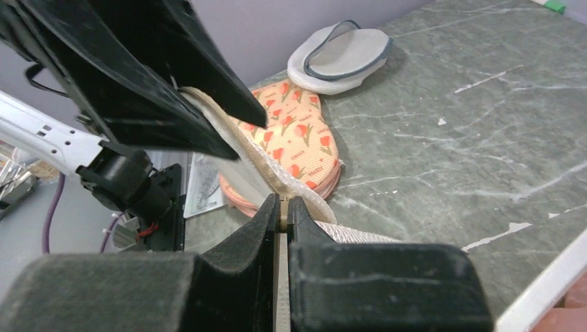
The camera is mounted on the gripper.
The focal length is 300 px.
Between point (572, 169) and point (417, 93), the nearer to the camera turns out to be point (572, 169).
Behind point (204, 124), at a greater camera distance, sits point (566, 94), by 23cm.
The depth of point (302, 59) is 60cm.
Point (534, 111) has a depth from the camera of 40cm.
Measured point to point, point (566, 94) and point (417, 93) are 19cm apart.
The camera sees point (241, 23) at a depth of 61cm.
